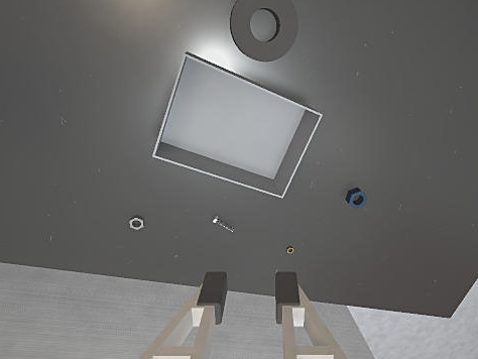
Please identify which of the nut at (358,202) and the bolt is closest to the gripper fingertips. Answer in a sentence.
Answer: Pretty sure it's the bolt.
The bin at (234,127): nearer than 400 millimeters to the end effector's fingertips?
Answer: Yep.
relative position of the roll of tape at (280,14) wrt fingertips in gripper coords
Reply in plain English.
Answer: Should be 21 millimeters to the right, 130 millimeters up and 270 millimeters forward.
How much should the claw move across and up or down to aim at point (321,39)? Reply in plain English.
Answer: 69 millimeters to the right and 108 millimeters up, then it's aligned.
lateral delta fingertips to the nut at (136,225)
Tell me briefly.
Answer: Best guess: 167 millimeters to the left.
